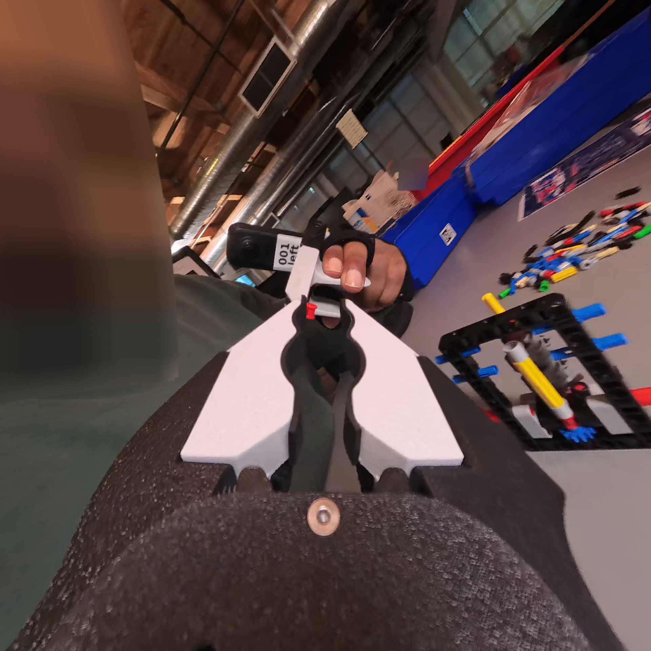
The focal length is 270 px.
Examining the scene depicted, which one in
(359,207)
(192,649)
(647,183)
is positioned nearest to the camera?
(192,649)

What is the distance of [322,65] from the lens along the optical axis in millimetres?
4728

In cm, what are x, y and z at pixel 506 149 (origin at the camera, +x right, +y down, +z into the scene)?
(32.6, -31.8, 49.2)

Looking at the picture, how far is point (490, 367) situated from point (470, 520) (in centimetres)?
11.0

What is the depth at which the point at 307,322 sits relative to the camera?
1.467ft

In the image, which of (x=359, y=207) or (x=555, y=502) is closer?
(x=555, y=502)

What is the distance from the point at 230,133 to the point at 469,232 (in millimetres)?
3858

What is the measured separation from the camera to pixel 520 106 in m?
0.588

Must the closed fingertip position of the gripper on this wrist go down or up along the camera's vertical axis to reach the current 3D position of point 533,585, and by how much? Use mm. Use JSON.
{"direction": "down", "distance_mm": 54}

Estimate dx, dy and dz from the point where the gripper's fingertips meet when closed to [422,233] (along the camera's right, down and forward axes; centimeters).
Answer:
(18.1, -15.8, 35.8)

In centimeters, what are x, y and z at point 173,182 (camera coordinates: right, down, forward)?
(-230.8, -216.4, 414.5)

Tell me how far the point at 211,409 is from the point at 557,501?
0.551 ft

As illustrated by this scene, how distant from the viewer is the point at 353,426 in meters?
0.073

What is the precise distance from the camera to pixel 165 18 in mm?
2498

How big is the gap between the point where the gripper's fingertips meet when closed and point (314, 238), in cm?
8.7

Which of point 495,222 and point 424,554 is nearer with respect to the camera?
point 424,554

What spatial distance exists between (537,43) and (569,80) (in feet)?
13.645

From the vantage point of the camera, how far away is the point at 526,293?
0.273 m

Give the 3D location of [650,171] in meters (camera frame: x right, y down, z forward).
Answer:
(0.331, -0.157, 0.278)

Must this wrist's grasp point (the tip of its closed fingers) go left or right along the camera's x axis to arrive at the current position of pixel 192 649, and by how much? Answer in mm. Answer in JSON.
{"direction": "left", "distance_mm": 18}

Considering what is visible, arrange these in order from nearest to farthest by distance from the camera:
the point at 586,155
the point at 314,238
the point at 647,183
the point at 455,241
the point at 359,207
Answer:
the point at 314,238
the point at 647,183
the point at 586,155
the point at 455,241
the point at 359,207

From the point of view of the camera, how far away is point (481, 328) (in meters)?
0.128

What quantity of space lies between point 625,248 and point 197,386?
32.6 centimetres

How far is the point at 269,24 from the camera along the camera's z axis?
301.4cm

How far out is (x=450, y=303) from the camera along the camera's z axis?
1.253 ft

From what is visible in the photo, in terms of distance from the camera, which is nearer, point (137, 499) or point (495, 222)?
point (137, 499)

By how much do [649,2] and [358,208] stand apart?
313.6 cm
